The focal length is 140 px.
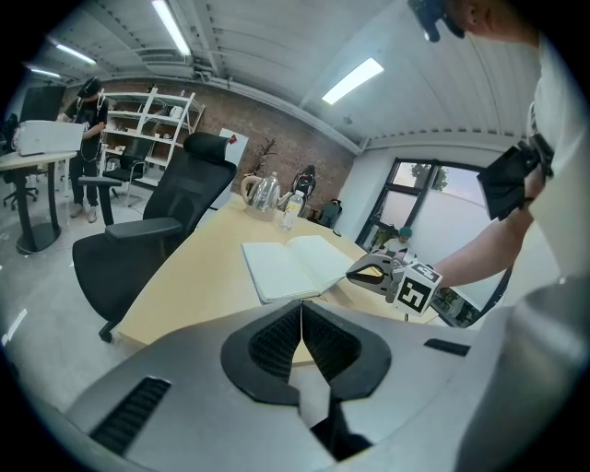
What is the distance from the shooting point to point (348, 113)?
2228 millimetres

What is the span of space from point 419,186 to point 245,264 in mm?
3048

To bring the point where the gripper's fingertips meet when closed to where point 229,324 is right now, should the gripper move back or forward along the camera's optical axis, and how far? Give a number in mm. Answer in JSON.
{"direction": "back", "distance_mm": 46}

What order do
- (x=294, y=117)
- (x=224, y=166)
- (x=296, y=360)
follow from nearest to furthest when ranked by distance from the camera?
(x=296, y=360), (x=224, y=166), (x=294, y=117)

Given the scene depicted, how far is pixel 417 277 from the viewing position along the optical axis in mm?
184

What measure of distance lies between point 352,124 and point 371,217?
2158 mm

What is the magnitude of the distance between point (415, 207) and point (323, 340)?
2824 mm

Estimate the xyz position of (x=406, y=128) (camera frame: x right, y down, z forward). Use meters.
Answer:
(2.051, -2.011, 1.843)

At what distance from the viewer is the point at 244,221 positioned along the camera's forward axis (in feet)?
1.800

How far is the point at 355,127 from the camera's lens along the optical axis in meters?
2.607

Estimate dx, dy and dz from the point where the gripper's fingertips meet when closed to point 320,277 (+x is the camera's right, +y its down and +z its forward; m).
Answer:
(0.050, 0.054, 0.231)

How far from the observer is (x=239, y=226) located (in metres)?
0.484

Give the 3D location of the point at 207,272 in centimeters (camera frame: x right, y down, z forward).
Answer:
(-17.1, 7.2, 23.4)

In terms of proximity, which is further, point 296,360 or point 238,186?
point 238,186

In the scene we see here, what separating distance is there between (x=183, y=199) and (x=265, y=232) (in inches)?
19.37

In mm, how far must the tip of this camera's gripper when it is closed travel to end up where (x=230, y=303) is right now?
158

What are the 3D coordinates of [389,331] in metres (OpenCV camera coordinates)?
(0.047, 0.050, 0.055)

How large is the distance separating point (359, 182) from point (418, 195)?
4.656 ft

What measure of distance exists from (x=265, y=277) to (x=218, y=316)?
0.127 m

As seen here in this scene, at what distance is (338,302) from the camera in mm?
315

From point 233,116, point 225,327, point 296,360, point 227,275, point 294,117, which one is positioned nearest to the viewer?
point 225,327

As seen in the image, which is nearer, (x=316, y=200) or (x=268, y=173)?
(x=268, y=173)

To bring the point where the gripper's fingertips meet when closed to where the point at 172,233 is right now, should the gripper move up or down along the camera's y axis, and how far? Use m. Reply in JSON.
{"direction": "up", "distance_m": 0.056}

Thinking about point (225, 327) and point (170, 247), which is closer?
point (225, 327)

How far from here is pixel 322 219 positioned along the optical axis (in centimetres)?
339.5

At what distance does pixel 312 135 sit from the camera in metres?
2.874

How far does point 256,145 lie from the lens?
8.737ft
